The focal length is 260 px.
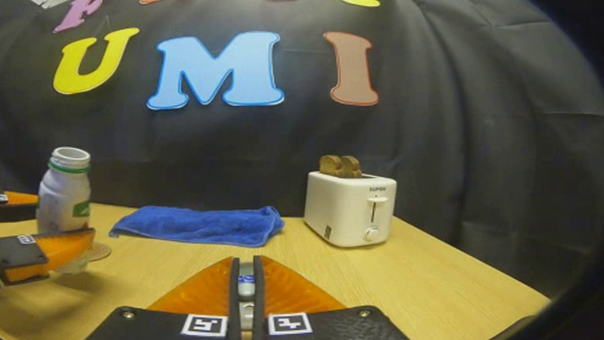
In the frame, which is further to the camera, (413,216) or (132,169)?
(413,216)

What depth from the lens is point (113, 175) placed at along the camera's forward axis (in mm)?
574

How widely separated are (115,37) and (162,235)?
71.1 cm

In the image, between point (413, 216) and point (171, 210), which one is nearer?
point (171, 210)

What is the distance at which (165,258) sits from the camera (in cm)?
33.9

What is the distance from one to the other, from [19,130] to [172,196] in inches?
25.71

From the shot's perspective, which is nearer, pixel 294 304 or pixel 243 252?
pixel 294 304

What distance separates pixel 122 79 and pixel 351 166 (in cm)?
65.0

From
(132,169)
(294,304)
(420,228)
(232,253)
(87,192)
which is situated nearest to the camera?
(294,304)

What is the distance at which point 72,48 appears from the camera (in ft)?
1.68

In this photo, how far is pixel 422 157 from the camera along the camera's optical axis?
682 millimetres

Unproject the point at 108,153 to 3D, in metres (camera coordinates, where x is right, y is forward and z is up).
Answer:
(-0.521, 0.560, 0.064)

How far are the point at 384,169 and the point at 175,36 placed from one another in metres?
0.72

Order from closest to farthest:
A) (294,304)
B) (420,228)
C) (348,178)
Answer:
(294,304) → (348,178) → (420,228)

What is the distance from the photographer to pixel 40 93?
0.48 meters

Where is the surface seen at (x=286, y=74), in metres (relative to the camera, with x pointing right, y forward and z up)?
(-0.026, 0.617, 0.276)

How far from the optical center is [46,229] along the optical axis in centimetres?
14.0

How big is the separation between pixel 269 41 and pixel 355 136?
362mm

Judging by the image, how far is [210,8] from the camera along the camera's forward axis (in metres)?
0.60

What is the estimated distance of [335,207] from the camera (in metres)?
0.46

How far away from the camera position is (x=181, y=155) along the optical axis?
592 millimetres

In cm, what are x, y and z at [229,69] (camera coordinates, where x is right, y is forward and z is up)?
(-16.6, 59.4, 29.5)

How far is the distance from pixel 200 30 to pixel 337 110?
1.492 ft
